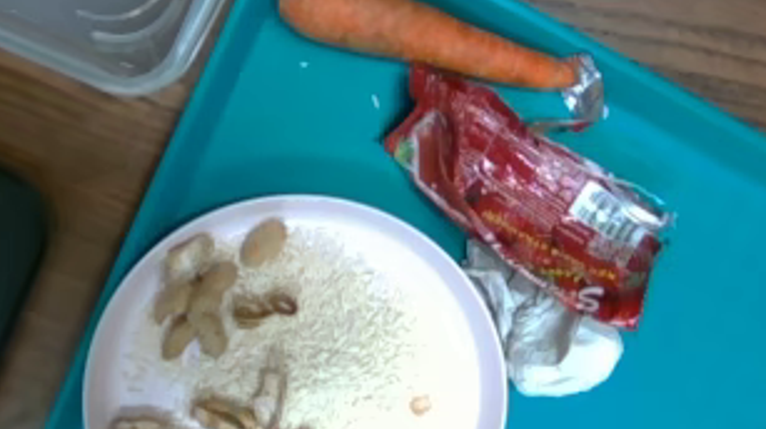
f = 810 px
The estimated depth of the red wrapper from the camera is 346 mm.
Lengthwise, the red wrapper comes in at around 122 mm.
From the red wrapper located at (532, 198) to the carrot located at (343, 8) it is 112 mm.
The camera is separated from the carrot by 317 mm.
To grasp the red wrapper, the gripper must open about 54 mm.
